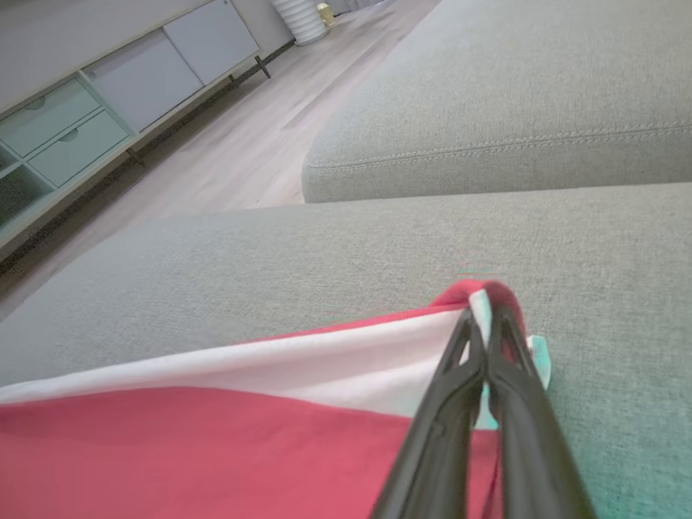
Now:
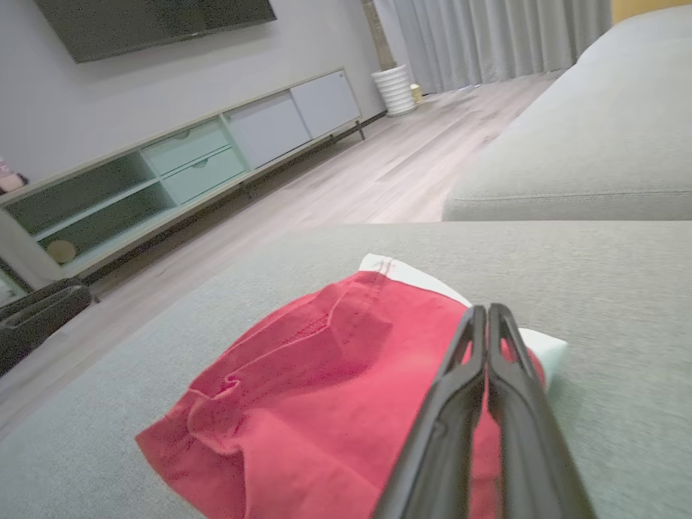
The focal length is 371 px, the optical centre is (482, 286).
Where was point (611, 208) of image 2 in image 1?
[490, 166]
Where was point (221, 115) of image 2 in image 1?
[81, 72]
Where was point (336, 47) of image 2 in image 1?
out of view
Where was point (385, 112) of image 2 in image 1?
[293, 41]
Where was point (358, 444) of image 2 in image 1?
out of view
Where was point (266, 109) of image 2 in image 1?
[137, 56]
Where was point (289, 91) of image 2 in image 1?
[162, 30]
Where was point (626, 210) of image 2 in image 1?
[509, 167]
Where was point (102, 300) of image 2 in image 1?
out of view
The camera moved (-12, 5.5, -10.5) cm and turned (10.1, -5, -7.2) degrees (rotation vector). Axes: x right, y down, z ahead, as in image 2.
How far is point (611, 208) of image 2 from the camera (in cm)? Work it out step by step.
Same point in image 1: (490, 166)
Lens distortion: small
Corrected for the turn = (490, 166) rotated by (-10.1, 5, 7.2) degrees = (532, 238)
Disparity in x = 532 - 611 = -79 px
Pixels from centre = 532 - 482 = 50 px
Depth = (focal length * move right - pixels from centre * move ahead) / disparity = (371 * (-12) - 50 * (-10.5)) / (-79) = (-4452 - (-525)) / (-79) = -3927 / (-79) = 49.7 cm
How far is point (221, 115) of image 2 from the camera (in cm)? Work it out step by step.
Same point in image 1: (81, 72)
Lens distortion: too large to triangulate
Estimated depth ~ 191.3 cm
